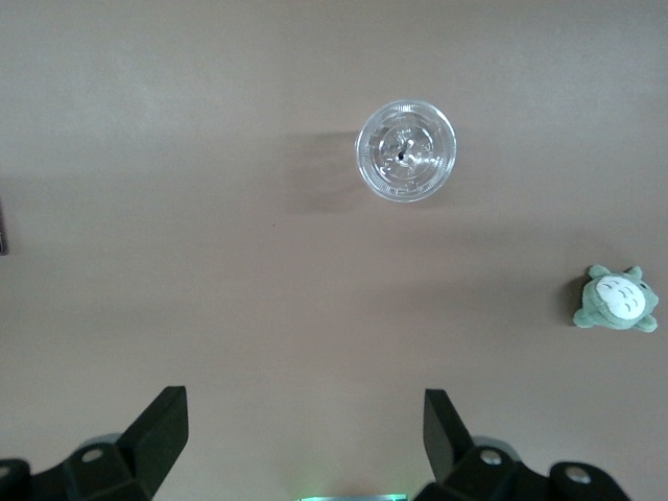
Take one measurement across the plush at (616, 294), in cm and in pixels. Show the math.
Actual size ≈ 7.4 cm
Edges: (615, 328), (618, 274)
Apparent size = sqrt((618 - 615)^2 + (328 - 274)^2) = 54 px
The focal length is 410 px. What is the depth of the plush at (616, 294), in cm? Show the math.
Depth = focal length * actual size / apparent size = 410 * 7.4 / 54 = 56.2 cm
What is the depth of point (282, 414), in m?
0.627
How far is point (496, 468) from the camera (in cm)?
10.0
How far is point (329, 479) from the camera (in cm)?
66.3
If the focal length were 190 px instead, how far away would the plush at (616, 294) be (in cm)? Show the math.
Depth = focal length * actual size / apparent size = 190 * 7.4 / 54 = 26.0 cm
